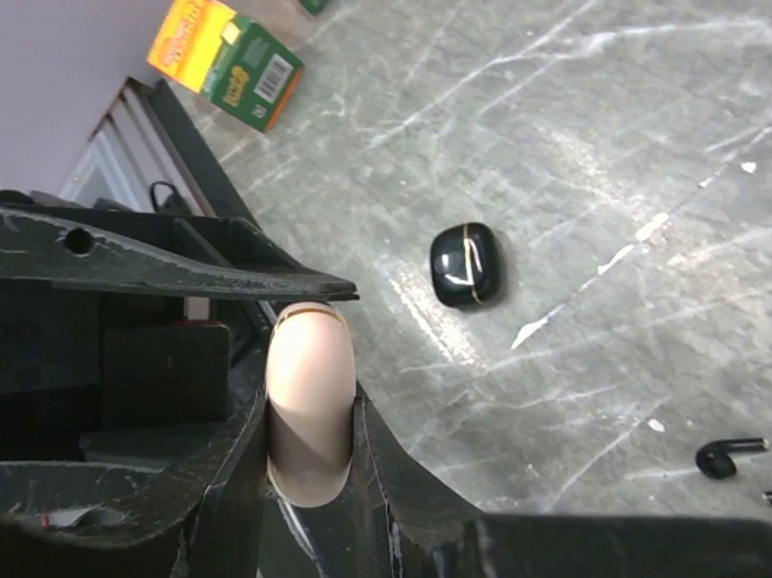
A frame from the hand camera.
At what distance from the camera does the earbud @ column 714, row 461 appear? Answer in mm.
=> Estimated at 277 mm.
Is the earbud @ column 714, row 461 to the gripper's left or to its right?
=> From what I can see, right.
